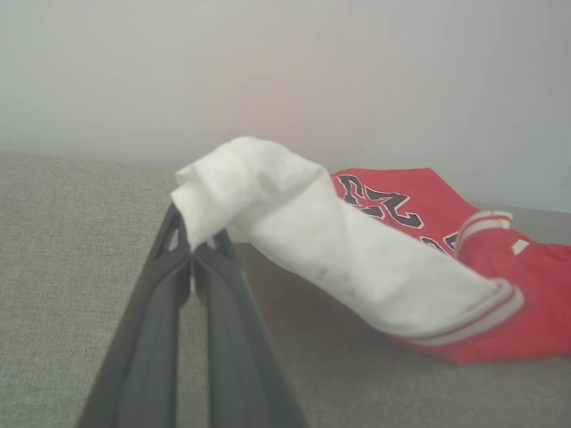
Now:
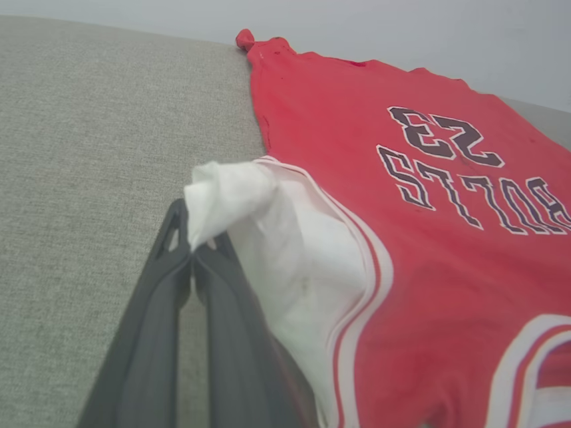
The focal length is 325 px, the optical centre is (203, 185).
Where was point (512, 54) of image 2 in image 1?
[510, 150]
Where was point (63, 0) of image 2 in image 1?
[0, 109]
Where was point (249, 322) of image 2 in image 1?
on the gripper
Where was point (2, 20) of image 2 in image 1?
out of view
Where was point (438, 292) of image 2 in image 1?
out of view
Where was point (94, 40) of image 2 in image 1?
[22, 209]
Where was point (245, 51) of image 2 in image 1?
hidden
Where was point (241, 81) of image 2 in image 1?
hidden
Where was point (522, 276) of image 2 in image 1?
out of view
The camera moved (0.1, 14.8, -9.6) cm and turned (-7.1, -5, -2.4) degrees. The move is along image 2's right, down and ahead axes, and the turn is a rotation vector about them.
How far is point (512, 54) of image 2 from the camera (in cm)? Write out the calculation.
Match in image 1: (510, 150)
Lens distortion: too large to triangulate
Estimated depth ≈ 58.2 cm
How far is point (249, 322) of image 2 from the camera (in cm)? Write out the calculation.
Match in image 1: it moves with the camera, so can't triangulate
Estimated depth ≈ 6.2 cm
